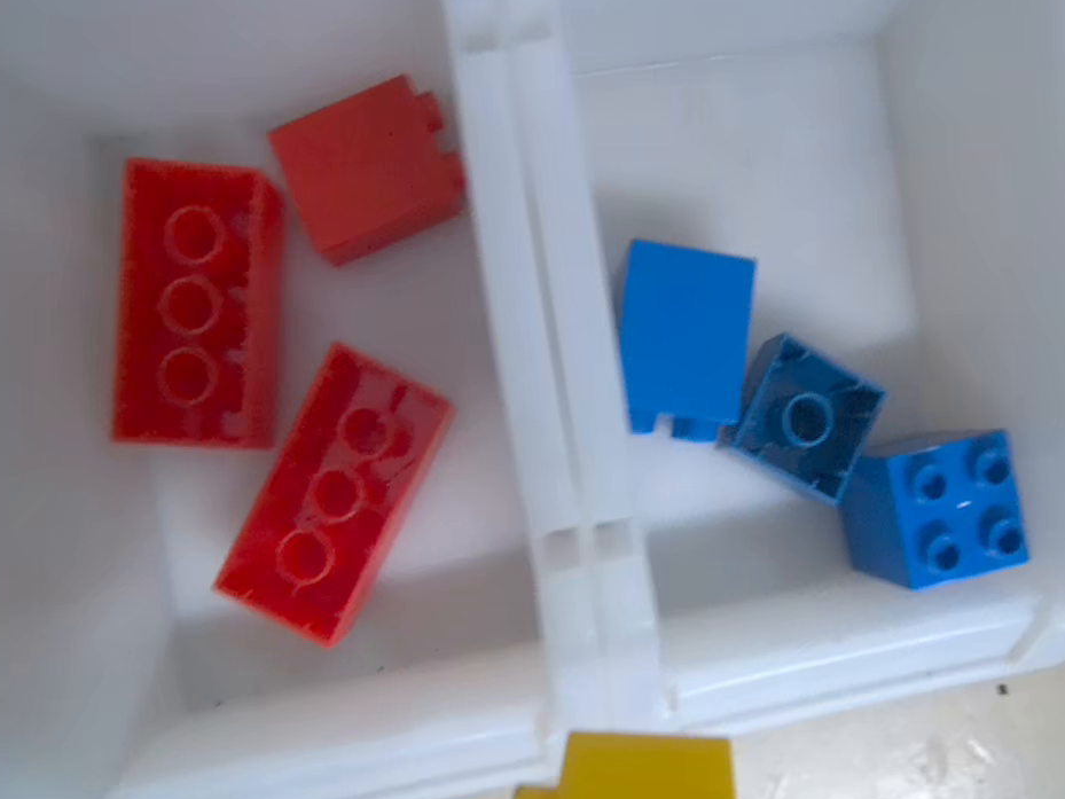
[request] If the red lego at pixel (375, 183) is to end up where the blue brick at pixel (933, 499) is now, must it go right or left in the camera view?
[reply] right
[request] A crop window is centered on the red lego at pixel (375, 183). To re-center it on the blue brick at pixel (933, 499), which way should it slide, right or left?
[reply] right
